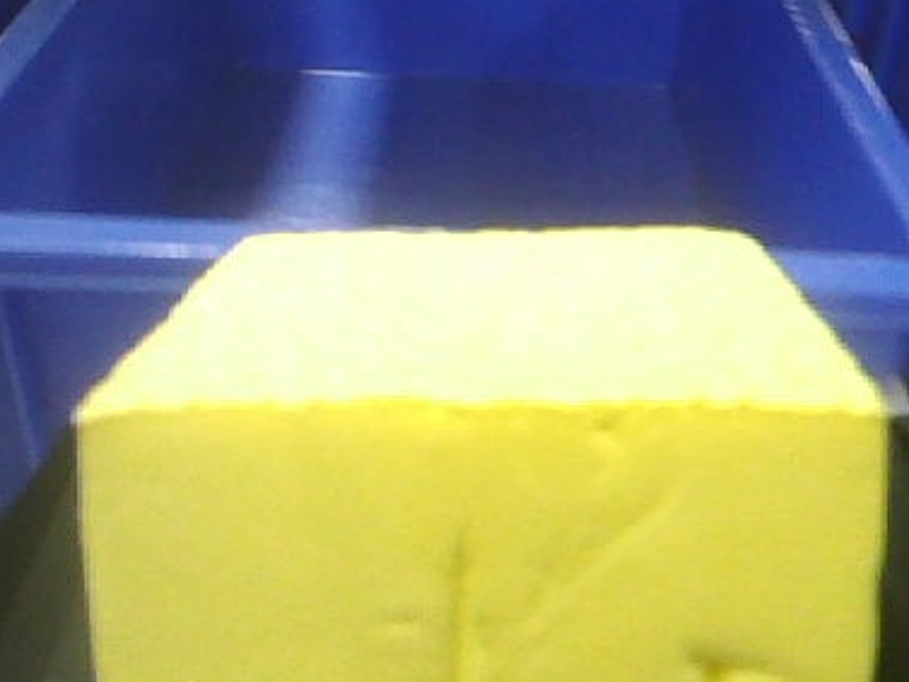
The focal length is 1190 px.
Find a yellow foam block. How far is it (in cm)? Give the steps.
Pixel: (485, 531)
Edges: (80, 510), (886, 510)
Size in pixels = 886 - 80 = 806 px
Real size ≈ 5.3 cm
Distance from the camera = focal length * real size / size in pixels = 1190 * 5.3 / 806 = 7.8 cm
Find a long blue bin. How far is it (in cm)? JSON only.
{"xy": [442, 97], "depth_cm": 82.4}
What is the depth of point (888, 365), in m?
0.418
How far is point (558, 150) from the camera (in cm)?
76.1
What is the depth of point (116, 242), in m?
0.369
